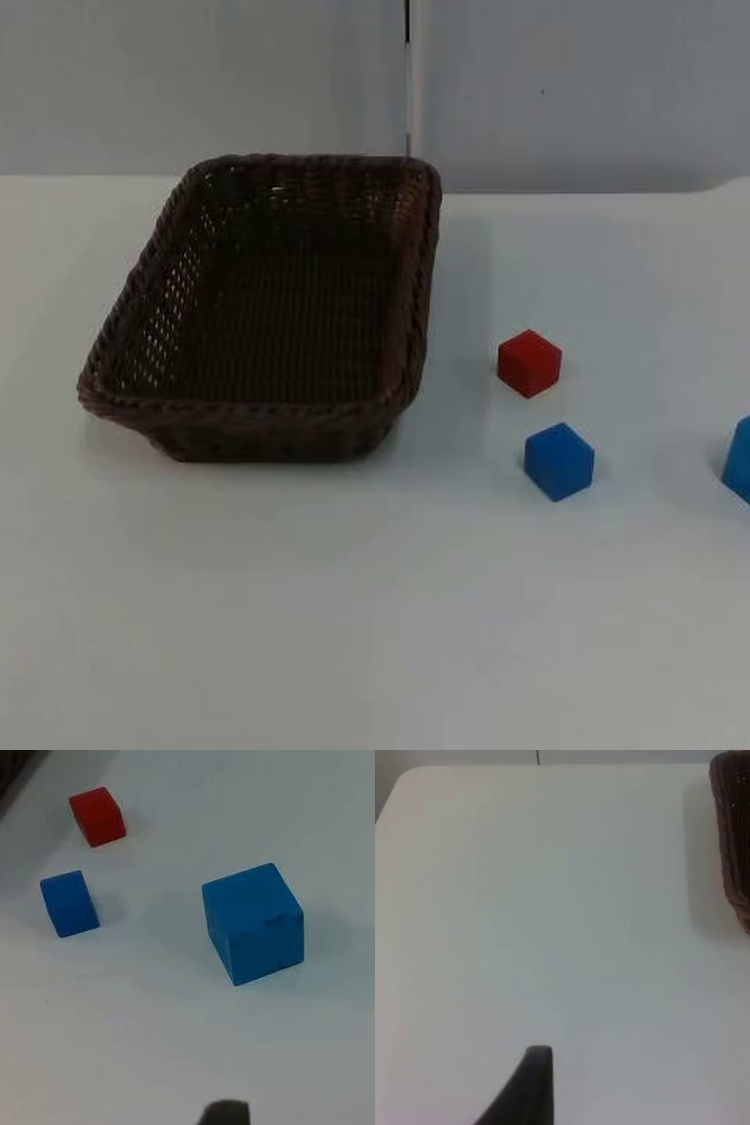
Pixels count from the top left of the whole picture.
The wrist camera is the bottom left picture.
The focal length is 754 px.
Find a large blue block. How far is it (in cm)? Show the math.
Position in the image: (252, 923)
Endpoints: (239, 871), (272, 973)
Span in the image = sqrt((272 - 239)^2 + (973 - 871)^2) = 107 px
True span ≈ 6.8 cm
Distance from the camera = focal length * true span / span in the image = 754 * 6.8 / 107 = 47.9 cm
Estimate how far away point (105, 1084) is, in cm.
43.9
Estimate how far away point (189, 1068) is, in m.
0.445
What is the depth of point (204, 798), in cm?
60.7
